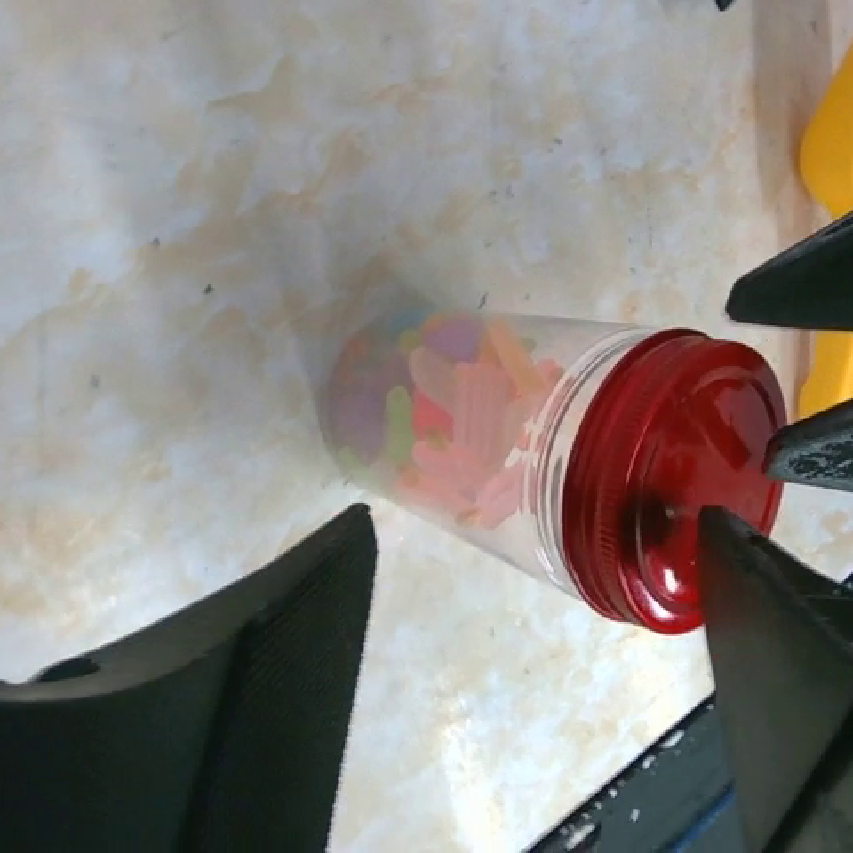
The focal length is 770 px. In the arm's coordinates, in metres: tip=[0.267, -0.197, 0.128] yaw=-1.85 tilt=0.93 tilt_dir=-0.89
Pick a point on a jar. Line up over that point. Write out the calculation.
Jar: at (555, 454)
Spot straight below the gripper: (519, 519)
Error right in the image ~ 0.004 m
Error up in the image ~ 0.014 m
Image right, in the arm's axes = (cos(yaw), sin(yaw)) = (cos(-1.85), sin(-1.85)) = (-0.276, -0.961)
Image up, in the arm's axes = (-sin(yaw), cos(yaw)) = (0.961, -0.276)
Move = error right * image right + error up * image up = 0.004 * (-0.276, -0.961) + 0.014 * (0.961, -0.276) = (0.012, -0.008) m
Goal = tip + move = (0.267, -0.197) + (0.012, -0.008) = (0.279, -0.205) m
Length of the move = sqrt(0.012**2 + (-0.008)**2) = 0.014 m
Already lined up (within 0.02 m)? 0.014 < 0.02, so yes
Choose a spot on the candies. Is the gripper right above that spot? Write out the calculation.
Candies: at (446, 418)
Spot straight below the gripper: (519, 519)
Error right in the image ~ 0.005 m, ignoring height (the point only appears left of the landing spot because of the viewpoint)
Error up in the image ~ 0.016 m
Image right, in the arm's axes = (cos(yaw), sin(yaw)) = (cos(-1.85), sin(-1.85)) = (-0.276, -0.961)
Image up, in the arm's axes = (-sin(yaw), cos(yaw)) = (0.961, -0.276)
Move = error right * image right + error up * image up = 0.005 * (-0.276, -0.961) + 0.016 * (0.961, -0.276) = (0.014, -0.009) m
Goal = tip + move = (0.267, -0.197) + (0.014, -0.009) = (0.281, -0.206) m
Length of the move = sqrt(0.014**2 + (-0.009)**2) = 0.017 m
Lined up (within 0.02 m)? 0.017 < 0.02, so yes
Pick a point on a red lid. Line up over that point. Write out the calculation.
Red lid: at (677, 482)
Spot straight below the gripper: (519, 519)
Error right in the image ~ 0.023 m
Error up in the image ~ 0.009 m
Image right, in the arm's axes = (cos(yaw), sin(yaw)) = (cos(-1.85), sin(-1.85)) = (-0.276, -0.961)
Image up, in the arm's axes = (-sin(yaw), cos(yaw)) = (0.961, -0.276)
Move = error right * image right + error up * image up = 0.023 * (-0.276, -0.961) + 0.009 * (0.961, -0.276) = (0.002, -0.025) m
Goal = tip + move = (0.267, -0.197) + (0.002, -0.025) = (0.269, -0.222) m
Length of the move = sqrt(0.002**2 + (-0.025)**2) = 0.025 m
Already lined up (within 0.02 m)? 0.025 >= 0.02, so no
